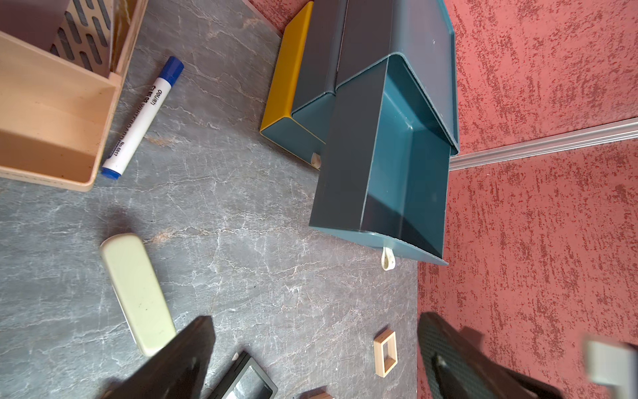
- Along the approach direction, how far is the yellow strip past the fingertips, in m? Leave out the unit.
= 0.346
- Give the end-effector-frame move to the blue cap at pixel (173, 67), all three parts. Report lengths in m. Leave out the unit. Use signs: + is right and down and forward.
= -0.162, -0.097, +0.229
- For alignment with the blue-capped marker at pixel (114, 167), how should the TCP move across and up or down in its own frame, in m? Leave out the unit. Positive means right and down.
= -0.190, -0.017
- Determine if the end effector, advanced 0.2 m along its pointing direction, would still be short of the blue-capped marker.
= no
- am i left of the yellow strip
= no
- up or down in the cam view to aim at the yellow strip
= up
